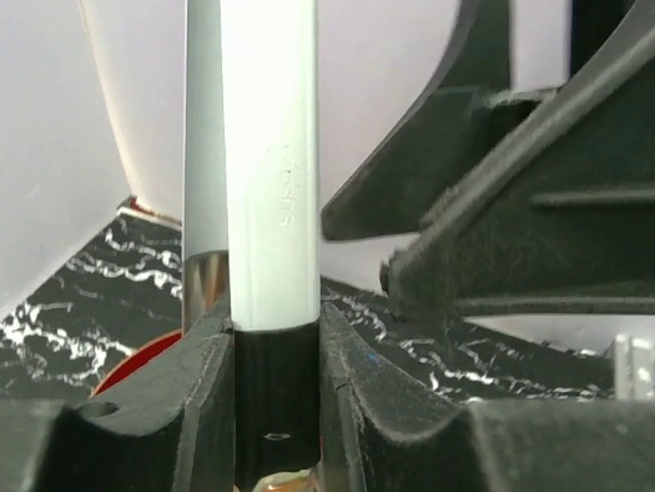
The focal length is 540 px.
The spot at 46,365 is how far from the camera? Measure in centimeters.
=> 60 cm
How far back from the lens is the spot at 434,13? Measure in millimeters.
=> 509 mm
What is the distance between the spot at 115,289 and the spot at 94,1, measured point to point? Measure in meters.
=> 0.36 m
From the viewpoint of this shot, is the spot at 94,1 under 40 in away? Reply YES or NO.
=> YES
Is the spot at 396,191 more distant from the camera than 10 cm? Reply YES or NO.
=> YES
